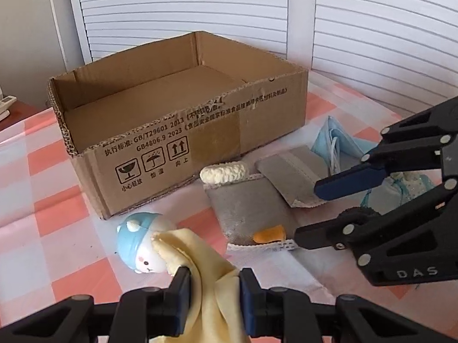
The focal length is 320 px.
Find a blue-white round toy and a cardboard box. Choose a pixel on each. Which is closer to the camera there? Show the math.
Blue-white round toy: pixel (134, 244), depth ≈ 21.3 cm
Cardboard box: pixel (136, 100), depth ≈ 42.2 cm
Compare the depths: 21.3 < 42.2
Closer to the camera: blue-white round toy
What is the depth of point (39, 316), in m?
0.074
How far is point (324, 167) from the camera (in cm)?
27.8
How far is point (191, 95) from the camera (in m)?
0.416
